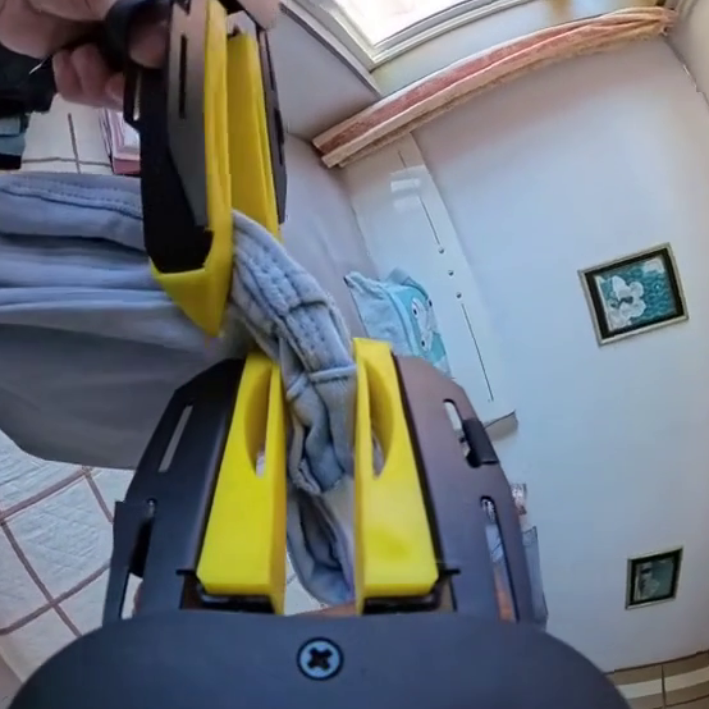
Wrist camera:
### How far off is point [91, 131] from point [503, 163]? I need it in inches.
Looks like 86.4 inches.

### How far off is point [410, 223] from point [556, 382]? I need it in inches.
Looks like 55.1 inches.

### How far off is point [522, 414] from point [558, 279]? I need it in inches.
Looks like 35.5 inches.

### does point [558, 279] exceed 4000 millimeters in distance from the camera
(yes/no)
No.

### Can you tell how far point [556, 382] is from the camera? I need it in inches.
Point [556, 382] sits about 84.9 inches away.

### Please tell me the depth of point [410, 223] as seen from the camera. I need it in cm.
Maybe 228.5 centimeters.

